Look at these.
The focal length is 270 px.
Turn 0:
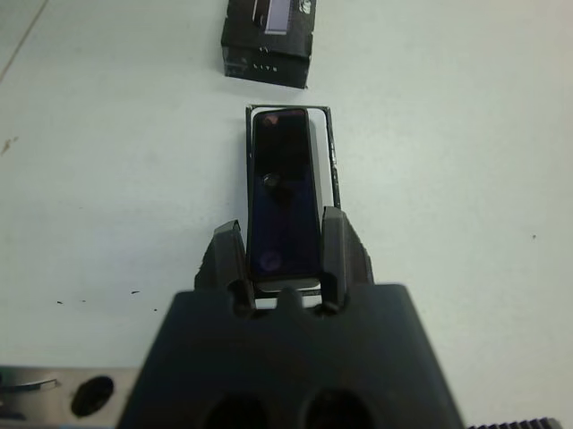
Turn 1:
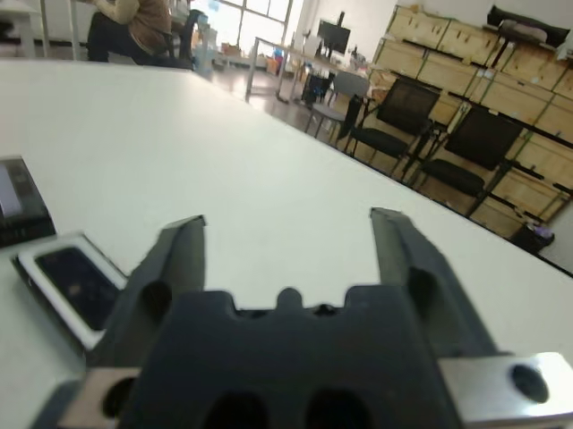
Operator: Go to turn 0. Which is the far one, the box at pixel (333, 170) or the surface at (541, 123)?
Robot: the surface at (541, 123)
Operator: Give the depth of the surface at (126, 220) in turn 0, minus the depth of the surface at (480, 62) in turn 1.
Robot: -198.4 cm
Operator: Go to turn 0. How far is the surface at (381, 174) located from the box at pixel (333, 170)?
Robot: 4.7 cm
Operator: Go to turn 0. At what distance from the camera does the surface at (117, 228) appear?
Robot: 14.7 cm
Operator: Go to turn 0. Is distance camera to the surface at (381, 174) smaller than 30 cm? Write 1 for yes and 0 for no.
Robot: 1
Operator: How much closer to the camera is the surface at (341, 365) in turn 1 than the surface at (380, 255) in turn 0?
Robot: 11.6 cm
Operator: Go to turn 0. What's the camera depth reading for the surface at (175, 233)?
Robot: 15.0 cm
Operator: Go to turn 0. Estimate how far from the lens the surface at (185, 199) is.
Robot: 15.5 cm
